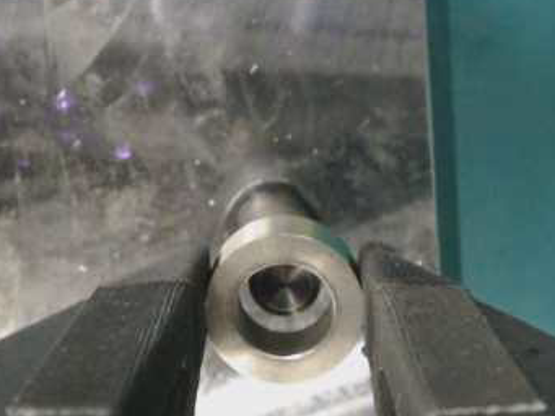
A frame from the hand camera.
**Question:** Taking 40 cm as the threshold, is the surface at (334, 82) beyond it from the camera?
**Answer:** no

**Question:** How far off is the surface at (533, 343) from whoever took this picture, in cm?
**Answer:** 10.7 cm

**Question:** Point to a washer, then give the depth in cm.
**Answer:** (282, 299), 16.2 cm

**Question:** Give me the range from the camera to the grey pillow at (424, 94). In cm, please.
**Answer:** not visible

